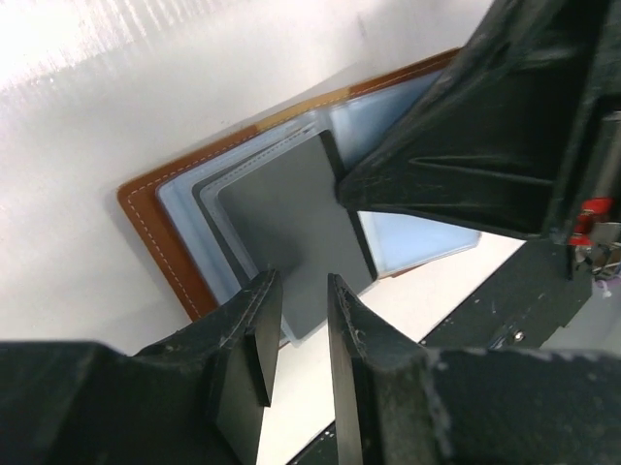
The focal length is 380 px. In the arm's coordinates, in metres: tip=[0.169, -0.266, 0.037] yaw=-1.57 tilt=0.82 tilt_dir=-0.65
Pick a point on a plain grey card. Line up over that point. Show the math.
Plain grey card: at (289, 222)
Going straight down, the gripper lands at: (281, 263)
Error right in the picture ≈ 0.003 m
Error up in the picture ≈ 0.018 m
Picture right, in the arm's axes = (cos(yaw), sin(yaw)) = (cos(-1.57), sin(-1.57)) = (0.001, -1.000)
Picture up, in the arm's axes = (-sin(yaw), cos(yaw)) = (1.000, 0.001)
Move = error right × picture right + error up × picture up = 0.003 × (0.001, -1.000) + 0.018 × (1.000, 0.001) = (0.018, -0.003) m
Target = tip + move = (0.169, -0.266) + (0.018, -0.003) = (0.187, -0.269) m
Distance to move = √(0.018² + (-0.003)²) = 0.018 m
Lined up before moving (within 0.02 m)? 0.018 < 0.02, so yes
